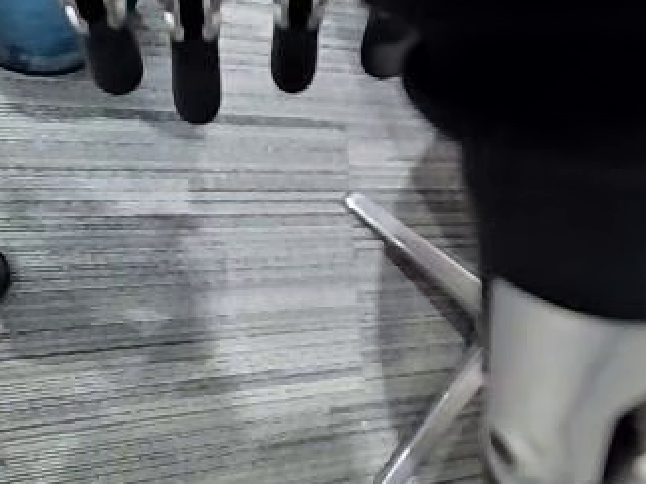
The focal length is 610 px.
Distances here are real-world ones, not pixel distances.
est. distance the spot at (198, 47) to the spot at (188, 245) = 0.46 meters
est. distance the spot at (608, 458) to the spot at (146, 148) = 0.57 meters
est. distance the spot at (67, 408) to the spot at (277, 345) = 0.22 meters
the spot at (198, 47) vs the spot at (608, 458) closest = The spot at (608, 458)
the spot at (443, 410) z distance from camera = 0.69 meters
